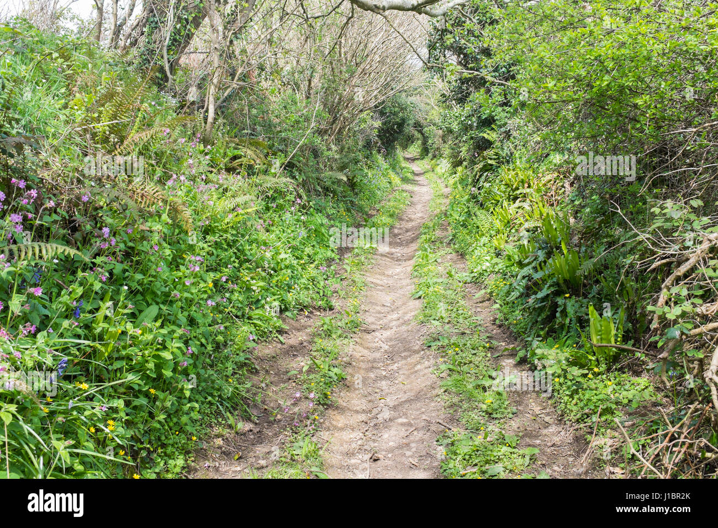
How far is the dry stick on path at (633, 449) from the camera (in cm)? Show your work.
Opposite edges: (614, 419), (662, 478)
Actual size ~ 44.9 cm
Size in pixels = sqrt((662 - 614)**2 + (478 - 419)**2) = 76 px
Focal length ~ 460 px
Distance = focal length * actual size / size in pixels = 460 * 44.9 / 76 = 271.8 cm
